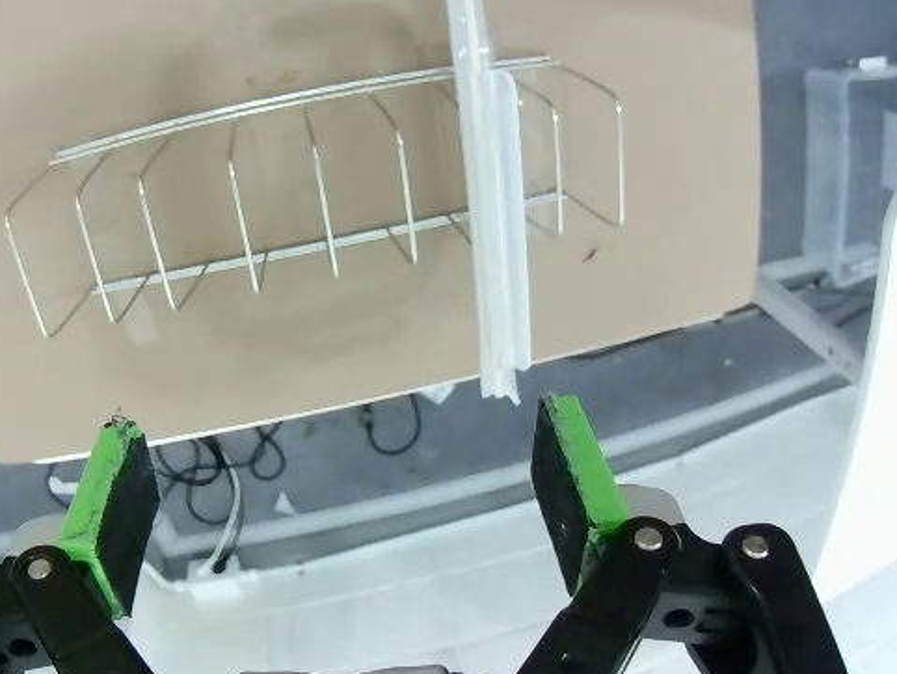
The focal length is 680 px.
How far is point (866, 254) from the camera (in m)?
1.46
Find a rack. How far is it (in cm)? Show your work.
Pixel: (179, 282)
Edge pixels: (220, 108), (257, 292)
Apparent size = sqrt((257 - 220)^2 + (292 - 108)^2) = 188 px
Real size: about 11.3 cm
Distance from the camera = focal length * real size / apparent size = 680 * 11.3 / 188 = 40.9 cm
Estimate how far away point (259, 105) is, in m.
0.38
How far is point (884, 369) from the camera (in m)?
0.54
